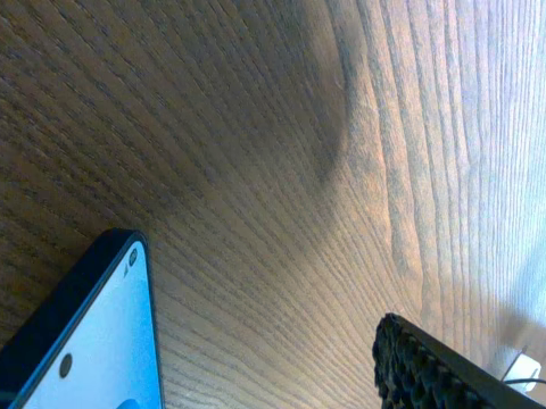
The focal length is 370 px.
- How far would my fingertips travel in a straight line to get to the phone (cm)? Reply in plain English.
- My estimate: 4.1 cm.
